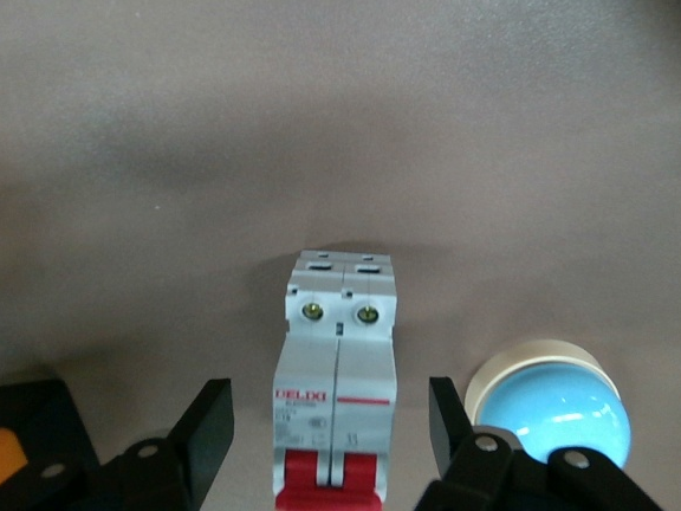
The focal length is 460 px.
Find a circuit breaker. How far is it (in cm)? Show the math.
Location: (335, 386)
Endpoints: (274, 379), (395, 379)
Size in pixels = 395 - 274 = 121 px
Physical size ≈ 3.5 cm
Depth = focal length · physical size / size in pixels = 460 · 3.5 / 121 = 13.3 cm
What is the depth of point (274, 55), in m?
0.16
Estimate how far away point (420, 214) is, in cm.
18.0
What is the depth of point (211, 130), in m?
0.17
